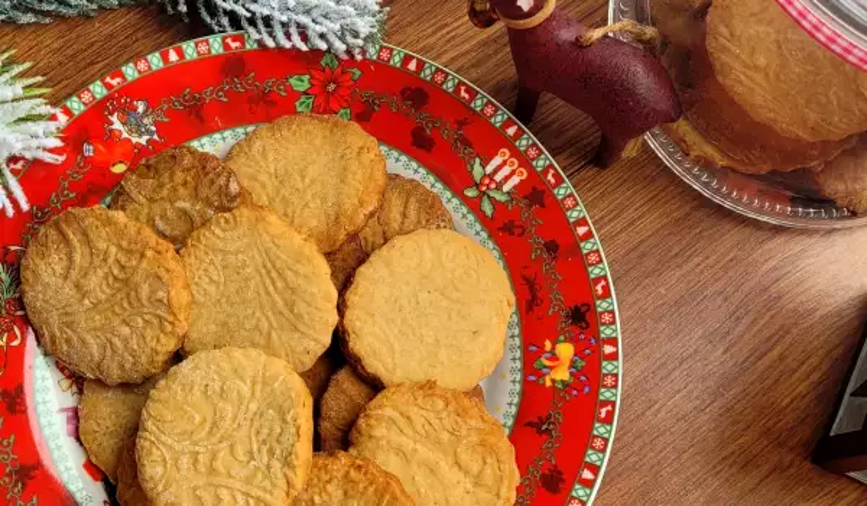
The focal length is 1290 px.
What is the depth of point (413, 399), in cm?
48.0
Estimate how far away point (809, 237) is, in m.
0.555
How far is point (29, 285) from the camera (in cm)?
48.9
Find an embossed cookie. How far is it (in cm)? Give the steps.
Location: (106, 295)
Edge pixels: (49, 223), (162, 369)
Size in pixels = sqrt((162 - 49)**2 + (369 - 223)**2) = 185 px
Actual size ~ 6.9 cm
Depth = focal length * actual size / size in pixels = 1290 * 6.9 / 185 = 48.1 cm
